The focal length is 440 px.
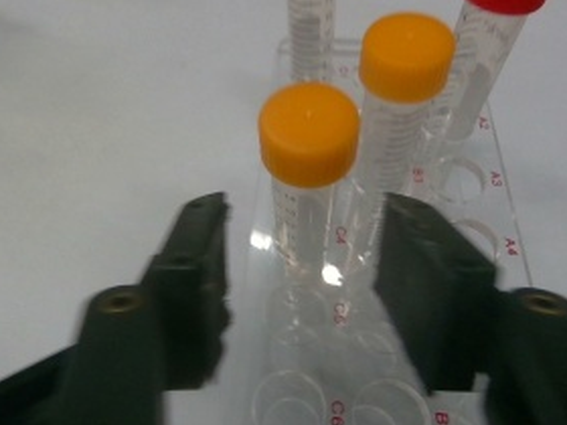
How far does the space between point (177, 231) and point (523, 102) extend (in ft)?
0.789

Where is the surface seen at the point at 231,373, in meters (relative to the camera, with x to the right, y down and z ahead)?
(-0.021, 0.066, 0.179)

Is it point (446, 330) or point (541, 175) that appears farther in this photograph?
point (541, 175)

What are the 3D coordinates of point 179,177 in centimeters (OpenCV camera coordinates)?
(-5.6, -1.9, 23.3)

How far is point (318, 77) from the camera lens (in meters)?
0.163

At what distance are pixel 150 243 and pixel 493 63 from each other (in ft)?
0.529

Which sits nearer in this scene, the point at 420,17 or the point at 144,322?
the point at 144,322

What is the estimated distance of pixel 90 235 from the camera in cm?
21.5

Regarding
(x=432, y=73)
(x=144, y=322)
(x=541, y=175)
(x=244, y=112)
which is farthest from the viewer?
(x=244, y=112)

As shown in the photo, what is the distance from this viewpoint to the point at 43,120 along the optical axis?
0.259 metres

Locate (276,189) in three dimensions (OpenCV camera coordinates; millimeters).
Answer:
(-2, -5, 102)

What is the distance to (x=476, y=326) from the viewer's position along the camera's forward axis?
0.242 ft

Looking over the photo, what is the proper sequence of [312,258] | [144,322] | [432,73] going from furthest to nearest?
[312,258], [432,73], [144,322]

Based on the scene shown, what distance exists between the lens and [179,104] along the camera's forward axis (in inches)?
10.37

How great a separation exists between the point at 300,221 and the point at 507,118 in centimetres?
19.1

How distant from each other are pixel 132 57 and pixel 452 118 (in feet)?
0.731

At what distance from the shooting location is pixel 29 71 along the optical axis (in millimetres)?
284

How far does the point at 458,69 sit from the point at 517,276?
0.352 ft

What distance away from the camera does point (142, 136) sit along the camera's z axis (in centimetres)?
25.0

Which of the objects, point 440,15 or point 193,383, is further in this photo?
point 440,15

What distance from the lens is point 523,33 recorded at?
11.30 inches

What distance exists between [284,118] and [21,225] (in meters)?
0.190

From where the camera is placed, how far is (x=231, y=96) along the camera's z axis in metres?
0.265
